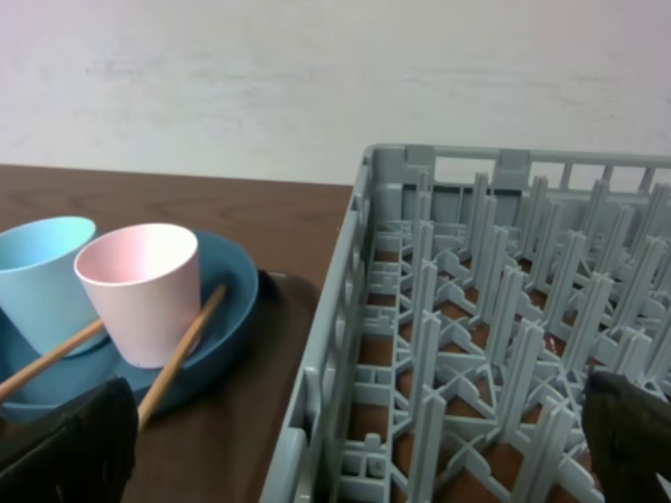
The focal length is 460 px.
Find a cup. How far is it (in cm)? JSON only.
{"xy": [137, 264], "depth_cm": 32.3}
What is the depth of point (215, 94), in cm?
59.1
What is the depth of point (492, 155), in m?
0.451
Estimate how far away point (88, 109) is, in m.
0.626
